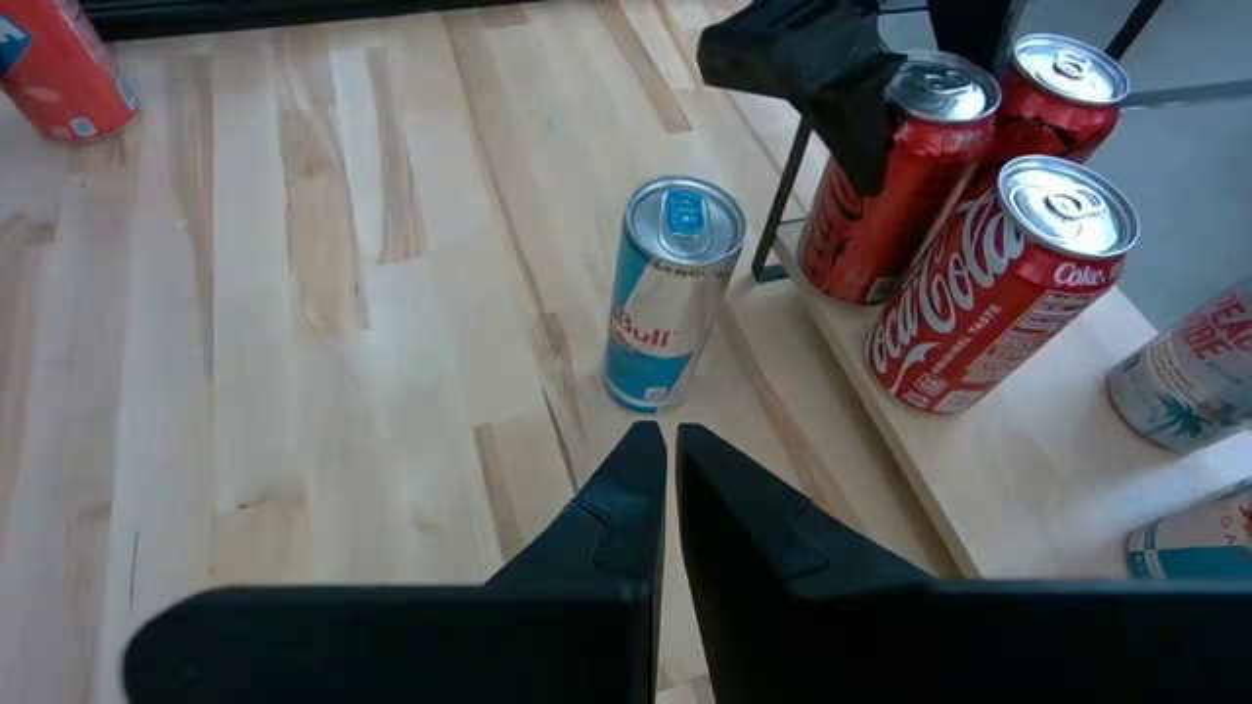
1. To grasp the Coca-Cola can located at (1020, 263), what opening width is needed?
Around 6.3 centimetres across.
